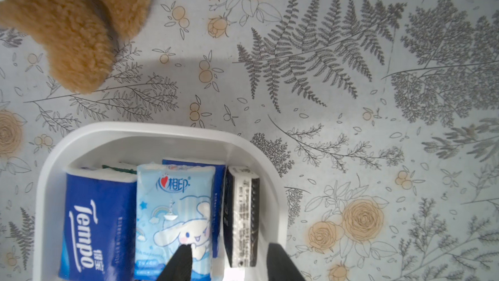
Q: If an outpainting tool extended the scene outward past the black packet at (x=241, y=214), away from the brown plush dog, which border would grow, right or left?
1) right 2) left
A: 1
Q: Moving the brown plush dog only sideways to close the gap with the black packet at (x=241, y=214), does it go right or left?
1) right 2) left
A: 1
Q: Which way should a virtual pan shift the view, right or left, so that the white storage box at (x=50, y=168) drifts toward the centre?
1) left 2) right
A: 1
